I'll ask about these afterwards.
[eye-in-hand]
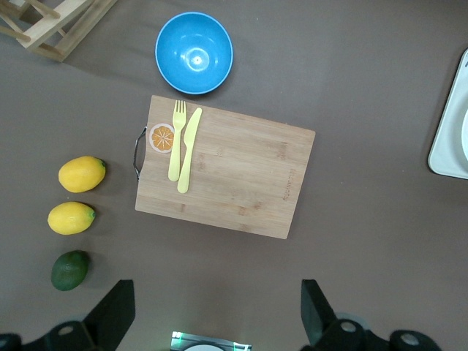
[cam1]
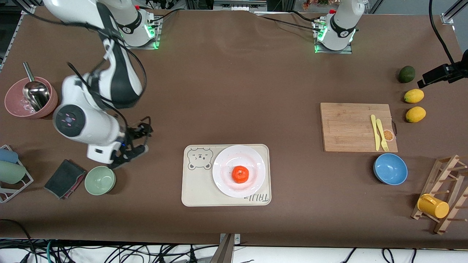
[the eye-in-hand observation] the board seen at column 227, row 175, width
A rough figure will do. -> roughly 32 cm
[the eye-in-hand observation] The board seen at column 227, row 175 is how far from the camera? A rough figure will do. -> roughly 58 cm
